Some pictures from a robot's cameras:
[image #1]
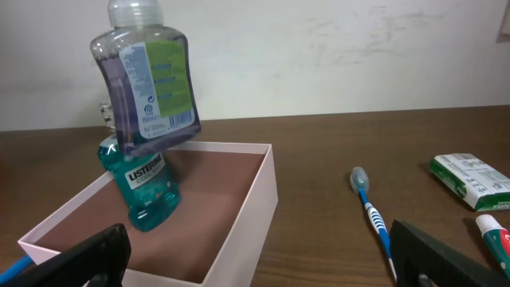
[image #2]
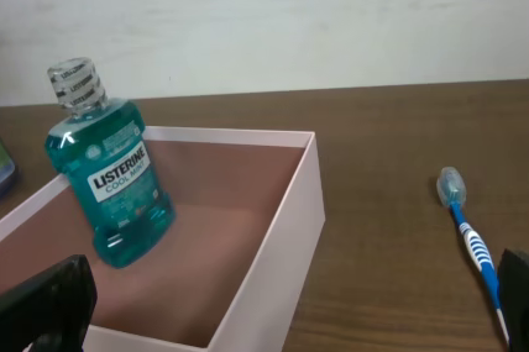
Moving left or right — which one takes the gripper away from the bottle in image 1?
right
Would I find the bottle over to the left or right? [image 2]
left
